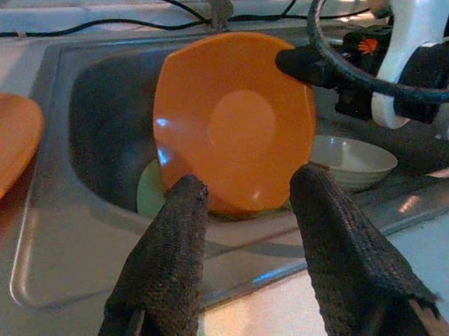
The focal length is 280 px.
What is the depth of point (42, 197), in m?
0.167
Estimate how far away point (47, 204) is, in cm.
16.3
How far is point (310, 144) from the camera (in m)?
0.269
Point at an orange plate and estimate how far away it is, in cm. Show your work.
Position in the image: (234, 120)
Opposite edges: (233, 33), (233, 214)
Apparent size = 214 - 33 = 181 px
Real size ~ 18.0 cm
Distance = focal length * real size / apparent size = 280 * 18.0 / 181 = 27.8 cm
